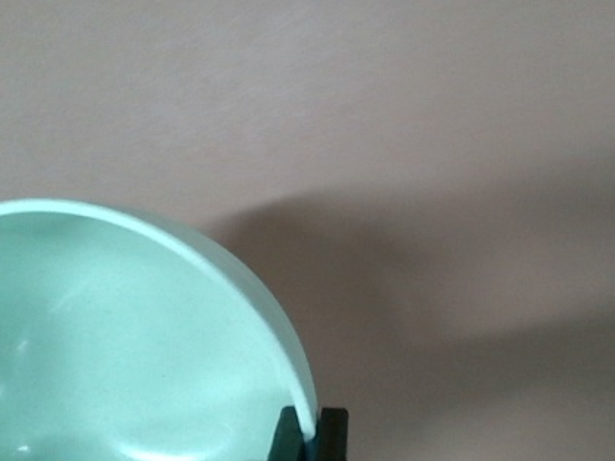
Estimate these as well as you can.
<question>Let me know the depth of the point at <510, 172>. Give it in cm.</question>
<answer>Depth: 22.3 centimeters.</answer>
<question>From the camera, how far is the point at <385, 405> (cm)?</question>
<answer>About 25.3 centimeters from the camera.</answer>
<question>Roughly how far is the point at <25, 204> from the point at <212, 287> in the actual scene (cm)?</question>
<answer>Close to 6.1 centimeters.</answer>
